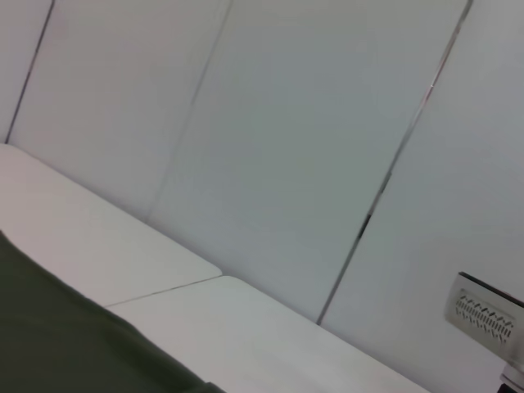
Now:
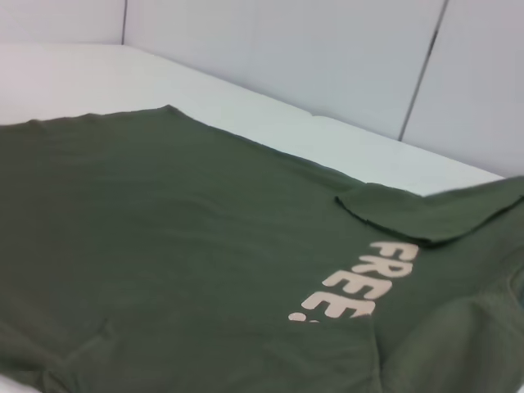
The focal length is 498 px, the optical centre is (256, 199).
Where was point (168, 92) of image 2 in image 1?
[45, 225]
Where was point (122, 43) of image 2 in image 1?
[5, 142]
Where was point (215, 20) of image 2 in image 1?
[125, 142]
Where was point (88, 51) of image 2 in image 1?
out of view
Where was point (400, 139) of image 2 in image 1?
[318, 323]
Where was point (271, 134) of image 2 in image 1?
[172, 310]
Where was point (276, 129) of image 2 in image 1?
[178, 301]
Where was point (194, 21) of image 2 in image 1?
[99, 138]
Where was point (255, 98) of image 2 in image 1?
[156, 243]
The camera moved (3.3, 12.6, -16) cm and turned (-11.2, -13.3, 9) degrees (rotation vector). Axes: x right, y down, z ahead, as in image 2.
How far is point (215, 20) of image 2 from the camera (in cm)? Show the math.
In image 1: (125, 142)
Lens distortion: small
With the camera's turn undone = (125, 142) rotated by (11.2, 13.3, -9) degrees = (226, 56)
Disparity in y = 56 − 20 = 36 px
Pixels from centre = 56 − 199 = -143 px
Depth = (focal length × move down − pixels from centre × move ahead) / disparity = (498 × 12.6 − (-143) × (-16)) / 36 = (6274.8 − 2288) / 36 = 3986.8 / 36 = 110.7 cm
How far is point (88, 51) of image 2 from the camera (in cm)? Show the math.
In image 1: out of view, so can't triangulate
Depth by eye ≈ 114.7 cm
